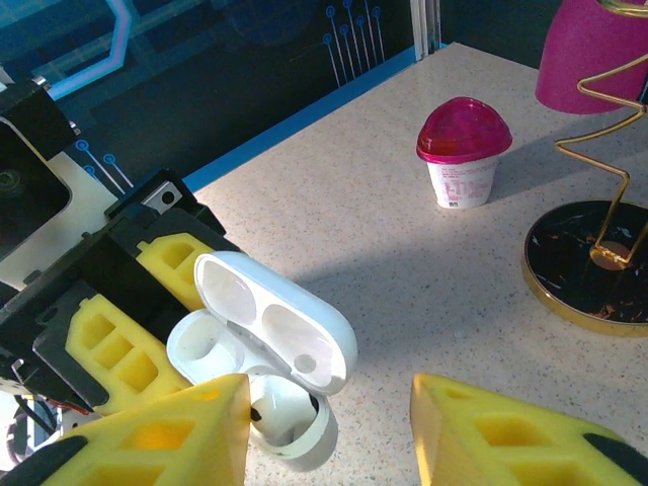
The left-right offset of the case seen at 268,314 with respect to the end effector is 18 millimeters left.
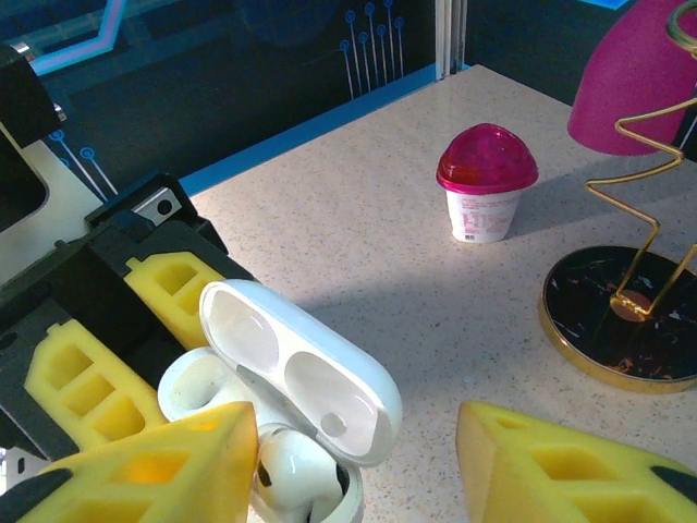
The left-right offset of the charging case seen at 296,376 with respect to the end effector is 14 millimeters left.
